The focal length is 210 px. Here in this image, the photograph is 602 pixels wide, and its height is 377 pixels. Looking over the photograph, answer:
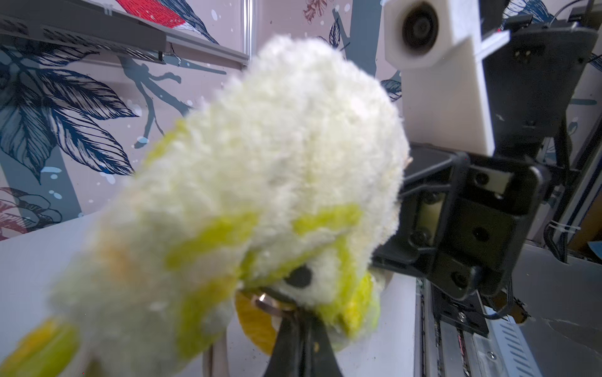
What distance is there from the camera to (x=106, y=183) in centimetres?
55.1

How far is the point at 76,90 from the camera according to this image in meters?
0.472

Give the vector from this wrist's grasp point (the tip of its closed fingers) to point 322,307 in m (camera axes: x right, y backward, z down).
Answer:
(0.007, 0.030, -0.015)

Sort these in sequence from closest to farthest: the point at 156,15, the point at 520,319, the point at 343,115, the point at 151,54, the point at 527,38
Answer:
the point at 343,115 → the point at 527,38 → the point at 520,319 → the point at 151,54 → the point at 156,15

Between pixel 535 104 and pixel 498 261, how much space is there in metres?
0.108

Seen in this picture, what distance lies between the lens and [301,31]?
70.7cm

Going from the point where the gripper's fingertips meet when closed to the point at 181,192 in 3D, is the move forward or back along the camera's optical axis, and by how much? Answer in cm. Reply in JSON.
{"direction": "back", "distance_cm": 5.0}

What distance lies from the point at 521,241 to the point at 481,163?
0.123 ft

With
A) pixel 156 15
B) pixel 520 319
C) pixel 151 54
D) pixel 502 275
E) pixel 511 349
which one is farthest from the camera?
pixel 156 15

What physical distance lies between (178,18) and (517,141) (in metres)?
0.818

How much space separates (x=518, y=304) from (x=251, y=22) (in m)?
1.048

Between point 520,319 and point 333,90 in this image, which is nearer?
point 333,90

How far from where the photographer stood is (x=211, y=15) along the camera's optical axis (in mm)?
704

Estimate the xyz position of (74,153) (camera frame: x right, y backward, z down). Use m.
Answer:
(-0.522, -0.488, -0.066)

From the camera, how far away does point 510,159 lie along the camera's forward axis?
0.330 ft

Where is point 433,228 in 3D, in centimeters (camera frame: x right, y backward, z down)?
(6.9, -10.9, 2.1)

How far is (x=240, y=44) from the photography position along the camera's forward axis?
2.718 ft

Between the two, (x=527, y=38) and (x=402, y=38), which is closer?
(x=402, y=38)

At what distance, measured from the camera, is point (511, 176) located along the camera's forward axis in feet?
0.318

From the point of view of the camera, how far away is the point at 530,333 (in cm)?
32.2

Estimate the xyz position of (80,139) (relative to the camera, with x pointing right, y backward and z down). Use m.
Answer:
(-0.513, -0.493, -0.097)

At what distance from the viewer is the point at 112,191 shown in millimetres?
565

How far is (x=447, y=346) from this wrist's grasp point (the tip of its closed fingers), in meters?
0.329

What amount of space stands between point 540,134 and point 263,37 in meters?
0.878

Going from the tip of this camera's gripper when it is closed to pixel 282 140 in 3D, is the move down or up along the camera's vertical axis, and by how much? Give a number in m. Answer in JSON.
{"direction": "up", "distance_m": 0.060}

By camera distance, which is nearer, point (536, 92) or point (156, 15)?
point (536, 92)

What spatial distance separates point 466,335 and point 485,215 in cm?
33.0
